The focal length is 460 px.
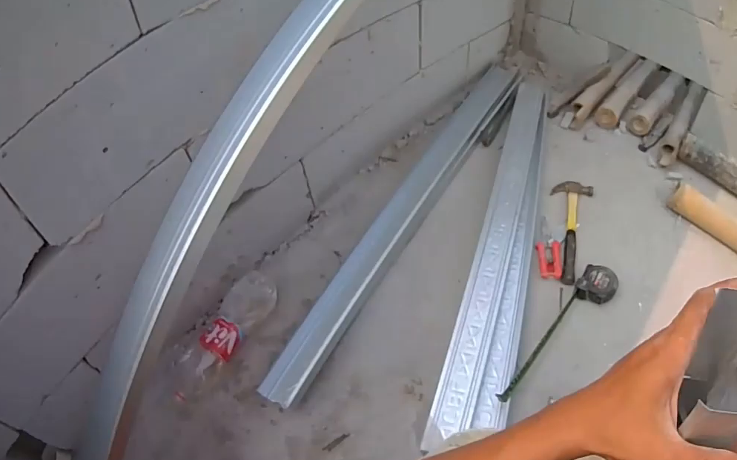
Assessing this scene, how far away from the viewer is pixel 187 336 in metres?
0.911

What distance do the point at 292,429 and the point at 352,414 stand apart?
0.403ft

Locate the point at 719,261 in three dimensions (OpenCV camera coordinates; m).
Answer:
(0.769, 0.063, 0.788)

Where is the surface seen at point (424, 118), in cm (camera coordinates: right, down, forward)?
(14.6, -30.3, 120.0)

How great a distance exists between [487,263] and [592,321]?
9.50 inches

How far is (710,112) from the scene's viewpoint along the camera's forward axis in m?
0.998

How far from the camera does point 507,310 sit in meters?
0.838

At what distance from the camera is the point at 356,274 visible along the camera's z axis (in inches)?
34.98

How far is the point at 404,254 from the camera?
3.241ft

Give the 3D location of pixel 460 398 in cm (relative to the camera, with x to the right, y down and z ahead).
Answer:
(15.1, 29.0, 73.2)

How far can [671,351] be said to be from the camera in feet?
0.687

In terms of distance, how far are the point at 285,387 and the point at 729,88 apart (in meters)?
1.329

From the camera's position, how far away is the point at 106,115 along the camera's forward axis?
0.562 metres

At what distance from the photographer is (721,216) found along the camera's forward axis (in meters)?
0.808

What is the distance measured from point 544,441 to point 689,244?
872 millimetres

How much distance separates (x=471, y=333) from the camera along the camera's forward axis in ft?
2.615
